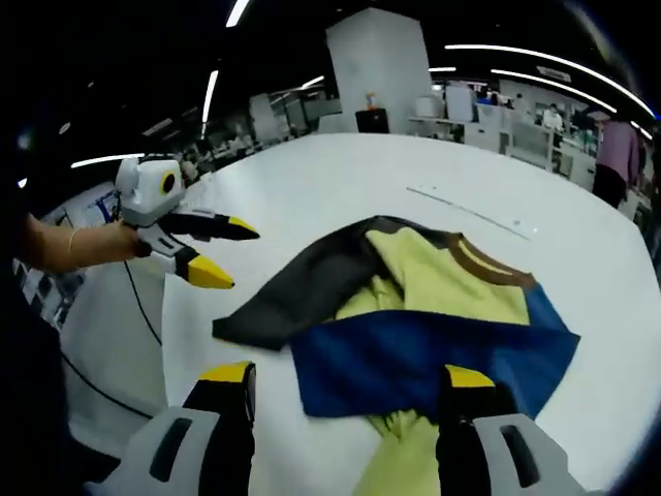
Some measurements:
In this image, which is closer: pixel (210,121) or pixel (370,189)? pixel (370,189)
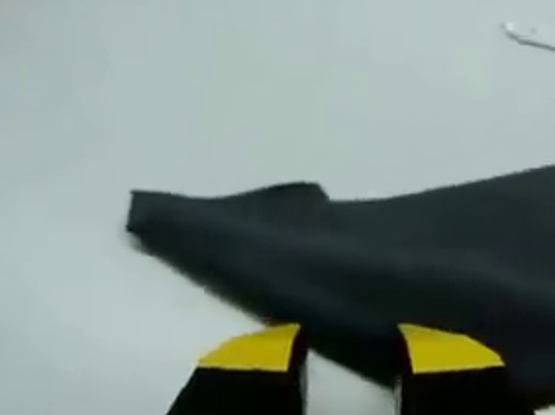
In this image, which is closer: pixel (408,396) or pixel (299,247)? pixel (408,396)
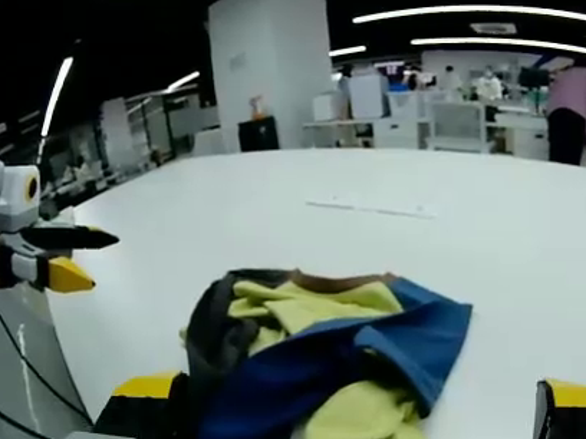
In this image, which is closer: pixel (424,263) or pixel (366,81)? pixel (424,263)
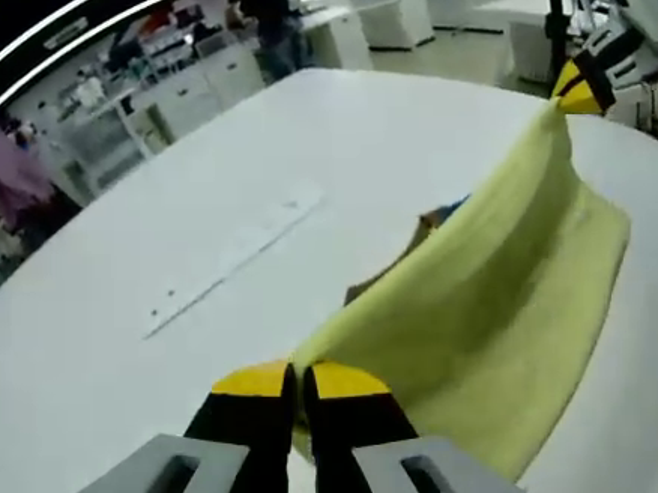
In this image, which is closer: pixel (546,326) or pixel (266,387)? pixel (266,387)
